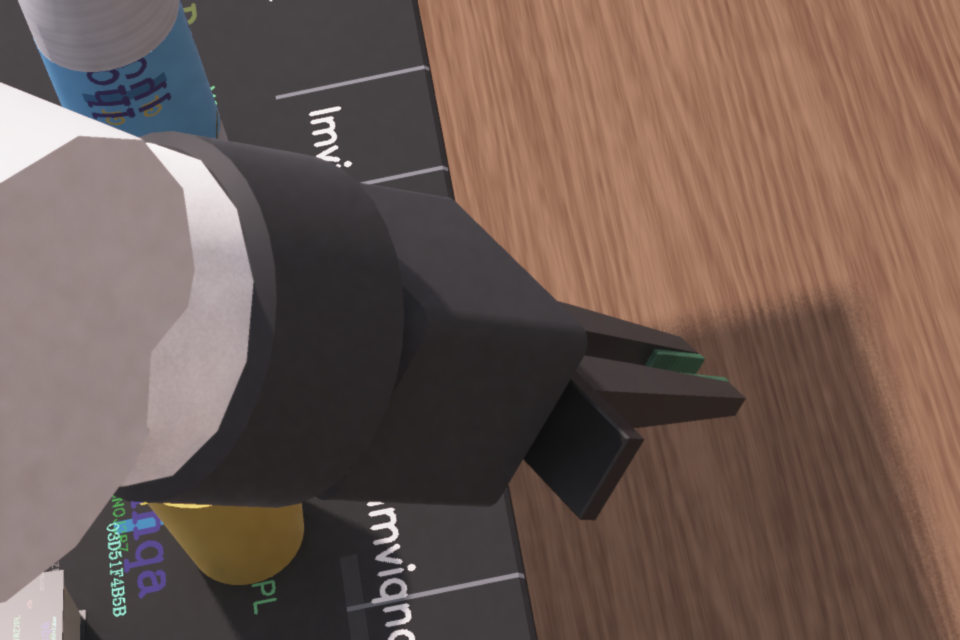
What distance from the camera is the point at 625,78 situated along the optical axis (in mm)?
1956

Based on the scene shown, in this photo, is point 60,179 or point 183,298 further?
point 183,298

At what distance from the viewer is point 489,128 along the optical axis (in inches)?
76.61

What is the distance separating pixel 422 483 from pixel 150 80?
0.508 m

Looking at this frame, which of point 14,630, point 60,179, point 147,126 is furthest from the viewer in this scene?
point 147,126

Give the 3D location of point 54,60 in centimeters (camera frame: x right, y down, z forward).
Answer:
(-16.8, -10.2, 100.8)

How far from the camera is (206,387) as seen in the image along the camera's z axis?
476mm

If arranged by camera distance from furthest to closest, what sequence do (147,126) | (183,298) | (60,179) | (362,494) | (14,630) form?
1. (147,126)
2. (14,630)
3. (362,494)
4. (183,298)
5. (60,179)

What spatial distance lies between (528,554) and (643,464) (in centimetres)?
10.3

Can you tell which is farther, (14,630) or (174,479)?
(14,630)

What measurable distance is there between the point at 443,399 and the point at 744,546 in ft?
3.952

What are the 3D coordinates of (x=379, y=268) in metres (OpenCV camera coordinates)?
(-0.020, -0.010, 0.502)

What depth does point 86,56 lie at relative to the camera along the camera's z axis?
3.270 feet

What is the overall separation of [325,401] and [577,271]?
1369mm

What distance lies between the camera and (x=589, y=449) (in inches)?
21.62

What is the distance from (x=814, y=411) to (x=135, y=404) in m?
1.331

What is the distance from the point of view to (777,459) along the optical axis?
174.4 cm

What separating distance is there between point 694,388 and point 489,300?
9.4cm

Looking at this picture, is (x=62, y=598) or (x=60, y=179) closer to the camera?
(x=60, y=179)

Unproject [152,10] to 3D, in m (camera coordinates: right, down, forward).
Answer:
(-0.127, -0.120, 0.994)

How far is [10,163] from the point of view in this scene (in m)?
0.408

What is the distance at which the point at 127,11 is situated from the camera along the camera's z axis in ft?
3.232

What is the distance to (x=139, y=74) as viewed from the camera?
3.315 ft
